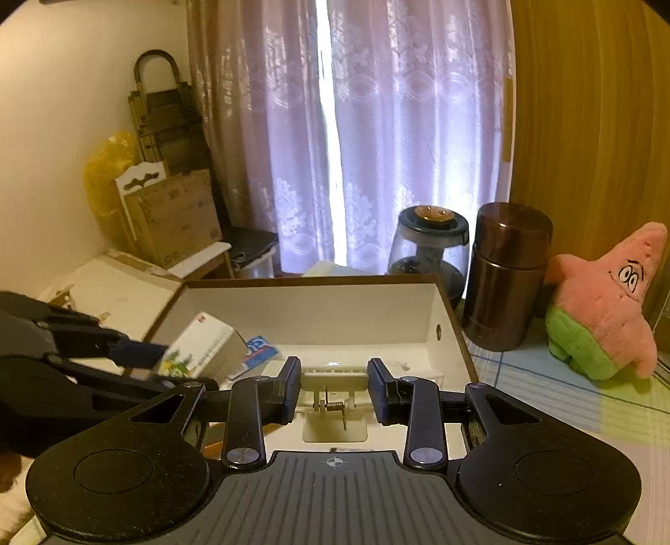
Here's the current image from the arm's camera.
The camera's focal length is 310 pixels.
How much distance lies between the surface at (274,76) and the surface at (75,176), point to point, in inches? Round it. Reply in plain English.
Straight line: 49 in.
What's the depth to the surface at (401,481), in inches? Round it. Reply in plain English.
2 in.
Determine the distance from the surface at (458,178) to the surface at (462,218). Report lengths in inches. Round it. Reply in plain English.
They're about 37 in apart.
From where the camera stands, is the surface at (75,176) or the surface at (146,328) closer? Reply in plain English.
The nearer one is the surface at (146,328).
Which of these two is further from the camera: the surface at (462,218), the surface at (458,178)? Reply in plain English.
It's the surface at (458,178).
